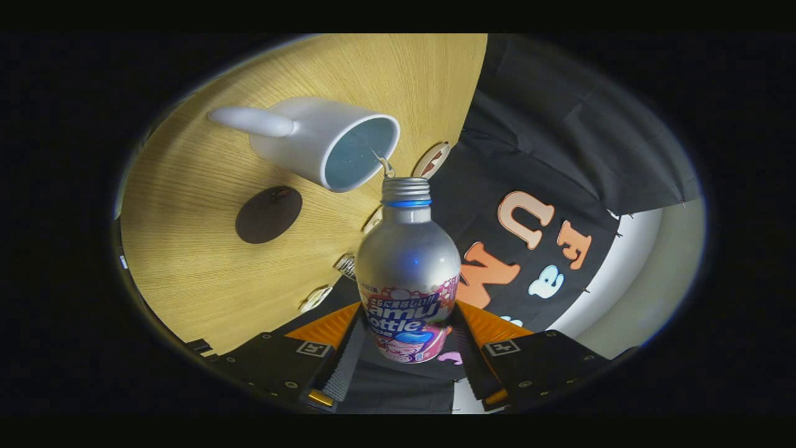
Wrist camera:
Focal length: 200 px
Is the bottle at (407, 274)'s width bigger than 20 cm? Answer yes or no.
no
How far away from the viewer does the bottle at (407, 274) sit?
about 0.103 m
